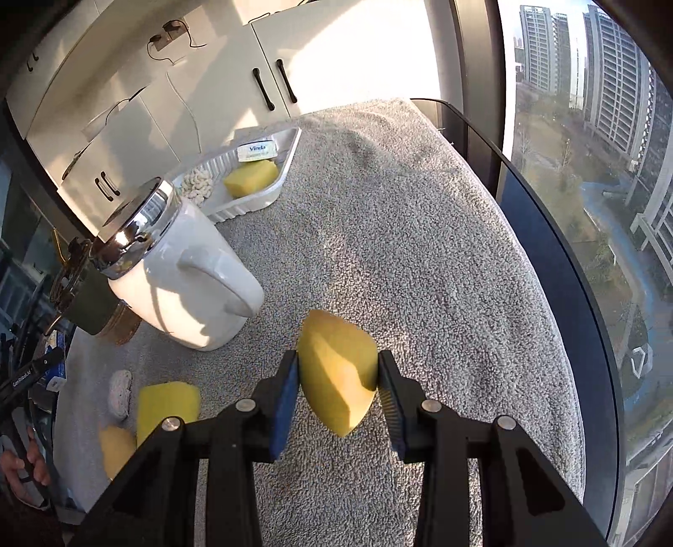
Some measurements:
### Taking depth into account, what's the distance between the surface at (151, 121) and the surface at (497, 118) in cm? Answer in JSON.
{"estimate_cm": 95.6}

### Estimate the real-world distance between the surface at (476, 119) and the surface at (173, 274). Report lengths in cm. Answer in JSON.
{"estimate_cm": 69.4}

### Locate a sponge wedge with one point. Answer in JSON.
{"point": [337, 370]}

